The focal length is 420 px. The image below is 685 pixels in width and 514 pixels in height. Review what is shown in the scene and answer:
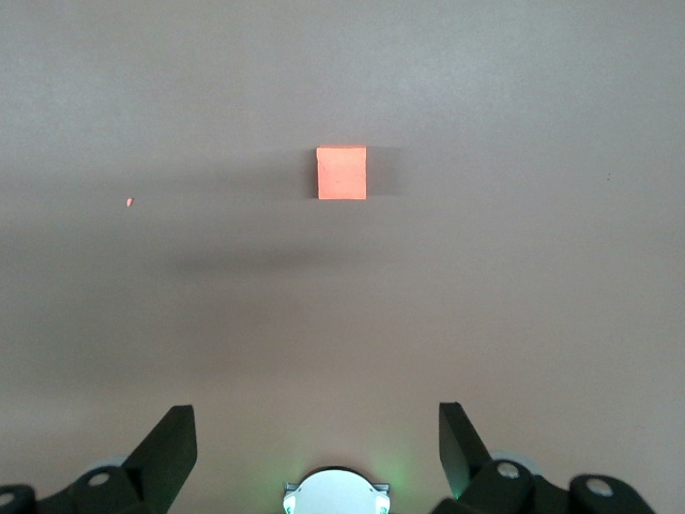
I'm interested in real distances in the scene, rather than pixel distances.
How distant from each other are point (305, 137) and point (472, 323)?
36.4 cm

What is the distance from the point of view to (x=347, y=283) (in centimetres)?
61.0

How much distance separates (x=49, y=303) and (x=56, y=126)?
0.27 m

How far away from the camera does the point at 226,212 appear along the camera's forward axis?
582mm

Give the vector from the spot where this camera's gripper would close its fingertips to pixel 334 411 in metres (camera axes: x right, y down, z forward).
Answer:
(-0.007, 0.194, 0.522)

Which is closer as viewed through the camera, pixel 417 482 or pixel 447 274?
pixel 447 274

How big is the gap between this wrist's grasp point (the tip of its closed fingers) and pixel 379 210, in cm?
43.3

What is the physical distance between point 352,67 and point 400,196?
175 millimetres

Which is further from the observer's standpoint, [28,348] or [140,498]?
[28,348]

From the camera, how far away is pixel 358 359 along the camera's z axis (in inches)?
25.62

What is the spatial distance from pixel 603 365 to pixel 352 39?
600mm

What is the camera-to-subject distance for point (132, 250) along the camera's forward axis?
0.60 meters

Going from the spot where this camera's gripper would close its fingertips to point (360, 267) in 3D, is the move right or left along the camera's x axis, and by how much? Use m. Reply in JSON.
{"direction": "right", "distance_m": 0.032}

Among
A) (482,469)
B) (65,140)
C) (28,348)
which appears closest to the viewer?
(482,469)

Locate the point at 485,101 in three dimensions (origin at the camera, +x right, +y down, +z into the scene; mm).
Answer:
(178, -200, 522)

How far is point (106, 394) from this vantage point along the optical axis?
2.270 ft

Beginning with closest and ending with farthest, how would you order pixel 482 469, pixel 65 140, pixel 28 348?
pixel 482 469 < pixel 65 140 < pixel 28 348

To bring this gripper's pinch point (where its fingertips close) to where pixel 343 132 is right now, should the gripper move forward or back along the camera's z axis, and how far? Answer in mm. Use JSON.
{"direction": "forward", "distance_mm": 379}

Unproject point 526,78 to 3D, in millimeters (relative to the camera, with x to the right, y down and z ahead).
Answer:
(225, -224, 512)

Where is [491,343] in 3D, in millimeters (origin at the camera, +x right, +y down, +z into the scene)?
(225, 130, 633)

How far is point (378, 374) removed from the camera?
0.66 m

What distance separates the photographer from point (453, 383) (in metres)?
0.66

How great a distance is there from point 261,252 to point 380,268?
0.568 feet

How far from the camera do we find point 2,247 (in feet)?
2.00

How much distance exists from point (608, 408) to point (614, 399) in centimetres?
1.8

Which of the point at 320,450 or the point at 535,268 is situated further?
the point at 320,450

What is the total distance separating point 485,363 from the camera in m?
0.65
